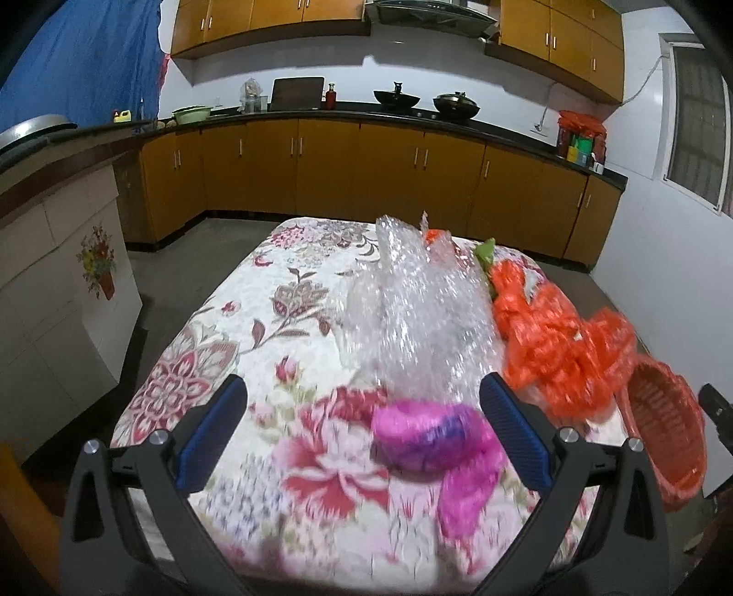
> please estimate depth for the pink wrapper seen at (430, 435)
Give it in cm. Roughly is fine. Leave out the unit.
17
> How distant is the floral tablecloth seen at (274, 293) from the surface at (268, 75) in cm? Roughly is fine. Leave out the unit.
231
> Distance of the floral tablecloth seen at (274, 293) from the lens in cm? Roughly is fine. Leave out the unit.
36
> From the camera, how far is the surface at (428, 338) in cm? Roughly is fine. Leave out the unit.
23
> What depth does the camera see the surface at (363, 196) at in cm? Roughly is fine. Leave out the unit.
166
